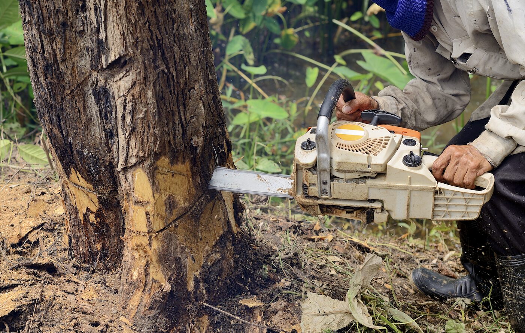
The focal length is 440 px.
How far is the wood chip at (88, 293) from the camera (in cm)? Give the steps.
Edge pixels: (80, 294), (98, 294)
Physical size ≈ 7.5 cm
Size in pixels = 98 − 80 = 18 px
Depth = focal length × physical size ÷ size in pixels = 440 × 7.5 ÷ 18 = 183.3 cm
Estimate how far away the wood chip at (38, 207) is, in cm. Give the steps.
Edge pixels: (27, 216), (46, 202)
Physical size ≈ 12.5 cm
Size in pixels = √((46 − 27)² + (216 − 202)²) = 24 px
Depth = focal length × physical size ÷ size in pixels = 440 × 12.5 ÷ 24 = 229.2 cm
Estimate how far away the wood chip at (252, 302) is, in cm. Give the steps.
Edge pixels: (239, 303), (260, 300)
Physical size ≈ 9.4 cm
Size in pixels = √((260 − 239)² + (303 − 300)²) = 21 px
Depth = focal length × physical size ÷ size in pixels = 440 × 9.4 ÷ 21 = 197.0 cm
